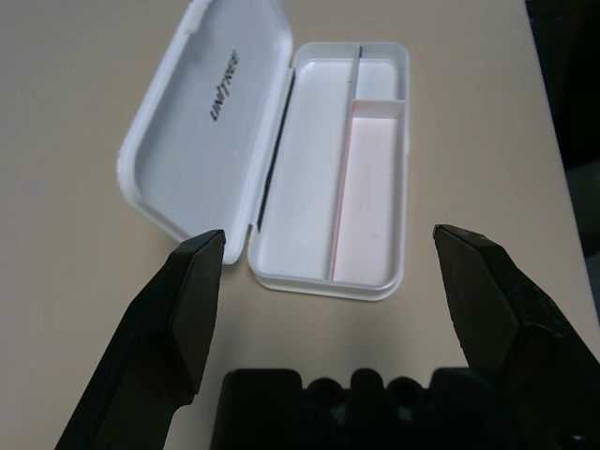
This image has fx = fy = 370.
Input: Tell me the distance between the pencil case @ 282,169 and pixel 286,254. (in cm) Use a full sentence.
Output: In the real scene, the pencil case @ 282,169 and pixel 286,254 are separated by 6 centimeters, point to point.
Input: Tell me the distance between pixel 345,208 and pixel 210,240. (in cm) Use a full sentence.
Output: In the real scene, pixel 345,208 and pixel 210,240 are separated by 13 centimeters, point to point.
Input: Tell me the distance between pixel 255,410 and pixel 110,167. (in cm) Use a full sentence.
Output: In the real scene, pixel 255,410 and pixel 110,167 are separated by 24 centimeters, point to point.
